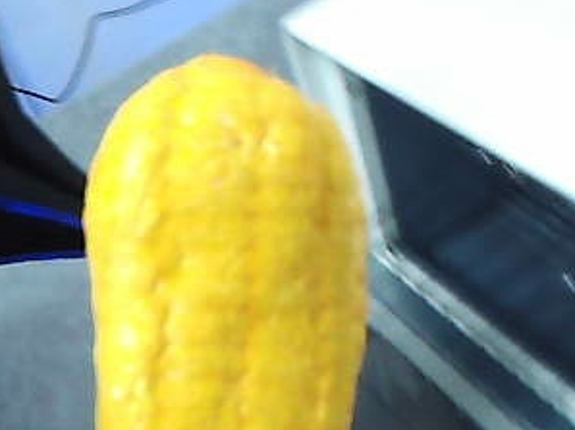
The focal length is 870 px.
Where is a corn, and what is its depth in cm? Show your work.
Position in the image: (226, 218)
Opposite edges: (97, 423), (347, 426)
Apparent size = sqrt((347 - 97)**2 + (426 - 423)**2) = 250 px
Actual size ~ 3.2 cm
Depth = focal length * actual size / apparent size = 870 * 3.2 / 250 = 11.1 cm
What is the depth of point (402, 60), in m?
0.411
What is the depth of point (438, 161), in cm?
51.5
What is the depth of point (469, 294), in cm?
54.1
